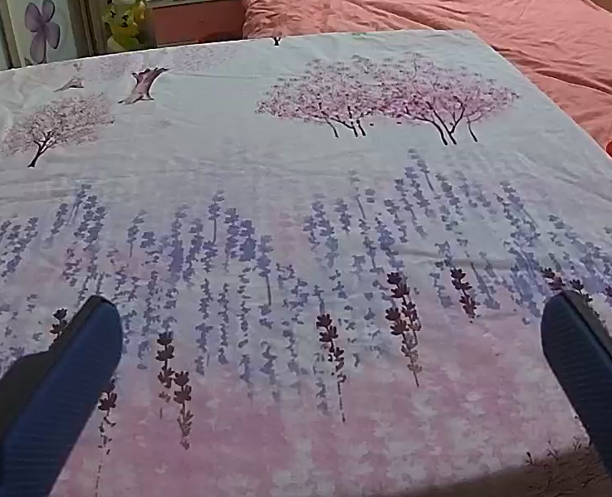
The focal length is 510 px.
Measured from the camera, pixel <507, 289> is 0.276 m away.
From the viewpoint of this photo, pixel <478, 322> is 0.261 m away.
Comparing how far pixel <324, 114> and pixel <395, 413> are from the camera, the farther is pixel <324, 114>.
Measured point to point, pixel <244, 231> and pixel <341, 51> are 0.344 m apart.
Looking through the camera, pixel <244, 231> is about 0.329 m away.
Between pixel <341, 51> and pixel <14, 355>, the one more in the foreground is pixel <14, 355>.
